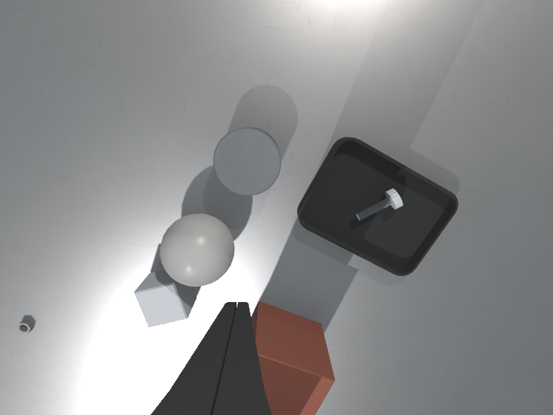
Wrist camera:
Question: How much more forward travel do the fingers need to be level with the box @ (x=292, y=360)? [centimetres] Roughly is fine.
Answer: approx. 9 cm

Question: whats the distance gripper tips -> the tray @ (x=365, y=187)
[centimetres] Roughly is fine.
Answer: approx. 20 cm

Question: gripper pushed 6 cm where it points... still short of the block @ (x=164, y=299)?
Answer: yep

Question: Would a move to the left bring the gripper in line with the ball @ (x=197, y=250)?
Answer: yep

Question: What tool-frame translation puts the tip on the bolt @ (x=383, y=204)? [centimetres] Roughly is fine.
Answer: right: 12 cm, up: 1 cm, forward: 15 cm

Question: How much approach distance remains between the fingertips and the nut @ (x=27, y=328)? [centimetres] Roughly is fine.
Answer: approx. 16 cm

Question: To line the hand up with the box @ (x=292, y=360), how far left or right, and how far up or down? [centimetres] Roughly is fine.
Answer: right: 3 cm, down: 12 cm

